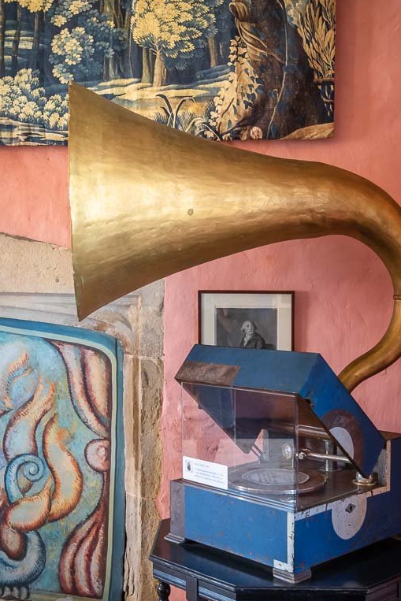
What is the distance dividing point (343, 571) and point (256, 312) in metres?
0.93

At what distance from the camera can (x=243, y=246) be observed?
176cm

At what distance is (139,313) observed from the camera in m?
2.40

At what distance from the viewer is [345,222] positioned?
1805 mm

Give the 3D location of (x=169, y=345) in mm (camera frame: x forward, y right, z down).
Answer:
(2372, -107, 156)

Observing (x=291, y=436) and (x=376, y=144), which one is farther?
(x=376, y=144)

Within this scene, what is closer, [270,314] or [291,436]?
[291,436]

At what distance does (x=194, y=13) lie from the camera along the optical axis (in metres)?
2.29

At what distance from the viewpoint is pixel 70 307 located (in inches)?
96.3

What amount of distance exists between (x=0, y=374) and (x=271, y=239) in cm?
125

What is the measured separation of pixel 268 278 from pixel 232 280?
0.40ft

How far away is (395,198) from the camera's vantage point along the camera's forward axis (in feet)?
7.26

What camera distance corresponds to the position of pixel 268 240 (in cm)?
178

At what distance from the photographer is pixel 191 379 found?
1765 millimetres

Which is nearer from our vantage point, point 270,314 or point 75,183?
point 75,183

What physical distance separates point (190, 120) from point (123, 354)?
85 centimetres

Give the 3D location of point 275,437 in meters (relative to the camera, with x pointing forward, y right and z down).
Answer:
(1.67, 0.19, 0.34)

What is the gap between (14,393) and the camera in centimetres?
250

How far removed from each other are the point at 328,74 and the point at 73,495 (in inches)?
67.4

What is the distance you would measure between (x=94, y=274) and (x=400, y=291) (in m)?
0.87

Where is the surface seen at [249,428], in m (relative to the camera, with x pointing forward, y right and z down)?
(1.71, 0.12, 0.32)
